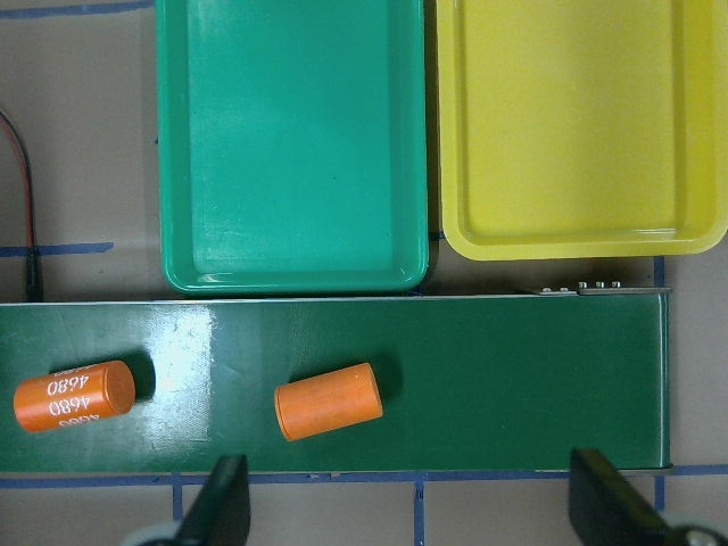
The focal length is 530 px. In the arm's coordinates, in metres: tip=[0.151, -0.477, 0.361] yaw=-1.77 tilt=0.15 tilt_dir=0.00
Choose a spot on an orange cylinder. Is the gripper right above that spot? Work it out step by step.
Orange cylinder: pixel (89, 393)
Spot straight below the gripper: (392, 351)
Gap right in the image ≈ -0.251 m
Gap up in the image ≈ -0.026 m
Image right, in the arm's axes = (cos(yaw), sin(yaw)) = (cos(-1.77), sin(-1.77)) = (-0.198, -0.980)
Image up, in the arm's axes = (-sin(yaw), cos(yaw)) = (0.980, -0.198)
Move = gap right × image right + gap up × image up = -0.251 × (-0.198, -0.980) + (-0.026) × (0.980, -0.198) = (0.024, 0.251) m
New position = tip + move = (0.151, -0.477) + (0.024, 0.251) = (0.175, -0.226) m
Distance to move = √(0.024² + 0.251²) = 0.252 m
Lined up (within 0.02 m)? 0.252 ≥ 0.02, so no
